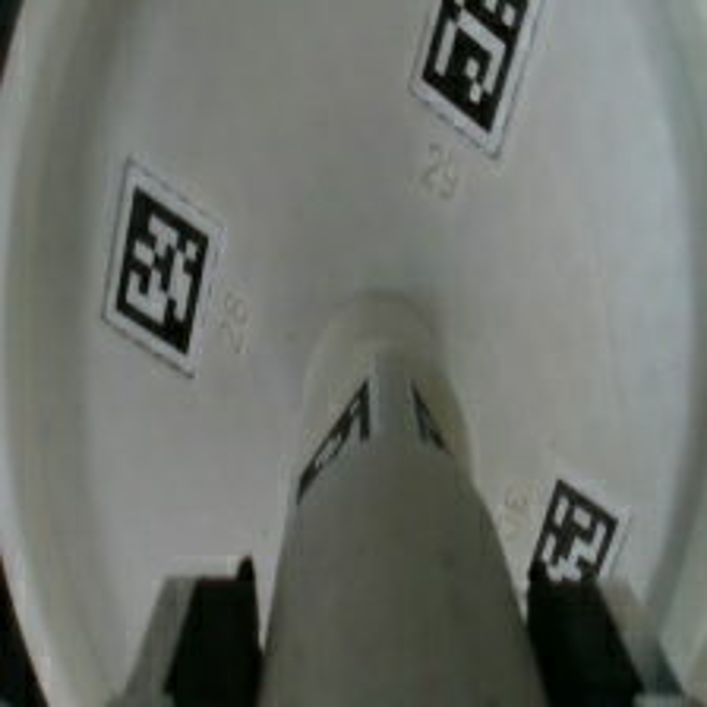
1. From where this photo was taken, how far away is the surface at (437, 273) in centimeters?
13.5
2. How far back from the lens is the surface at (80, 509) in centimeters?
14.4
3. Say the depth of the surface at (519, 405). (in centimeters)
14.1
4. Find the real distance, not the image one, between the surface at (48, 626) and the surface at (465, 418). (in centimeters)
12.0
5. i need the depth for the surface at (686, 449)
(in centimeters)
14.2
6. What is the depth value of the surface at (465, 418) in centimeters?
14.1
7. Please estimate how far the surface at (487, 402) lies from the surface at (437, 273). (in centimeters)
2.6
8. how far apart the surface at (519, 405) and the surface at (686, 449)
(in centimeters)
4.8
